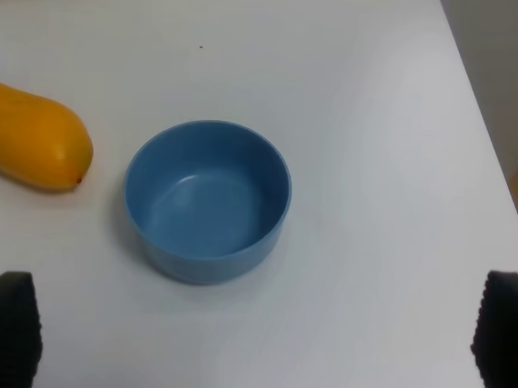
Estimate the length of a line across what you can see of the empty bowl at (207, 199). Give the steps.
Actual size ≈ 11.7 cm
Edge pixels: (179, 124), (242, 273)
Size in the image = √((242 − 179)² + (273 − 124)²) = 162 px
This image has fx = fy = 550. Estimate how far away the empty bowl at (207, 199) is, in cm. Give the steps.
Depth = focal length × actual size / size in the image = 550 × 11.7 / 162 = 39.7 cm
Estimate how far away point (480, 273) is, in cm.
41.4
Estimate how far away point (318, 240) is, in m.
0.423
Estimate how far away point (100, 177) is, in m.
0.447
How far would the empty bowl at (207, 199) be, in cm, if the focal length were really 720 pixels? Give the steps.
Depth = focal length × actual size / size in the image = 720 × 11.7 / 162 = 52.0 cm
